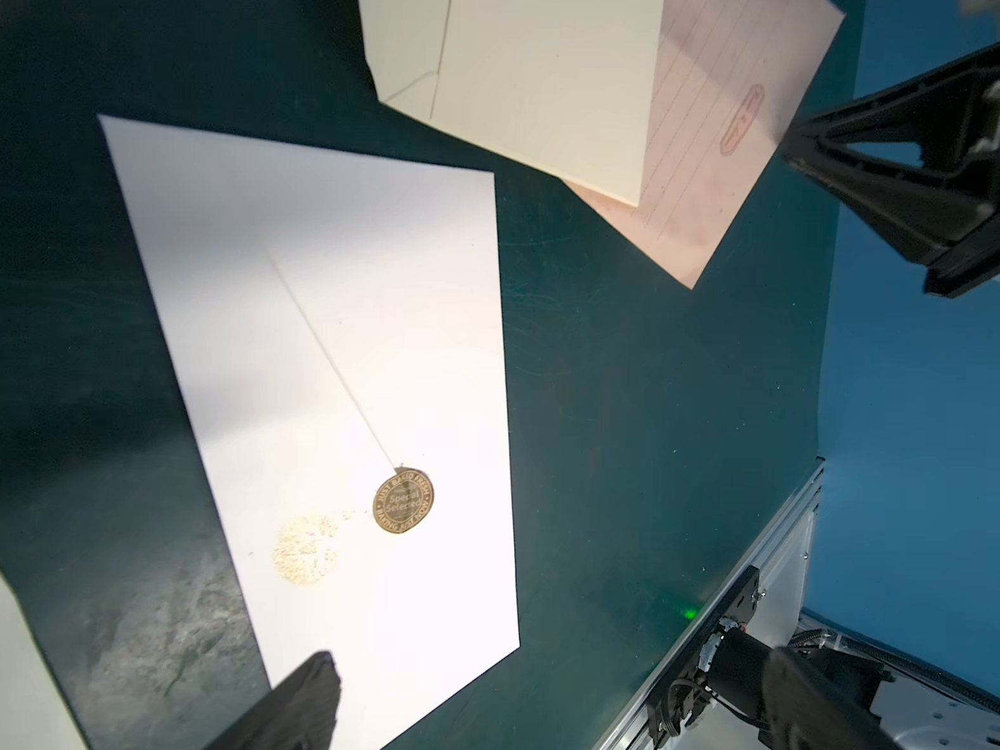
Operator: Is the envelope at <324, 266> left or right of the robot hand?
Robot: left
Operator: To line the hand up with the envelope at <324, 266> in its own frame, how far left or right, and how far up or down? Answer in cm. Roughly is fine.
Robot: 7 centimetres left, 7 centimetres up
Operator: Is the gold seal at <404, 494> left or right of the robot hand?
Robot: left
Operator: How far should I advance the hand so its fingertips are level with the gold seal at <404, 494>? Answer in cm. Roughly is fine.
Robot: 8 centimetres
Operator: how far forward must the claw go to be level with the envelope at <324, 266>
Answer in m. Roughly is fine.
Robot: 0.08 metres
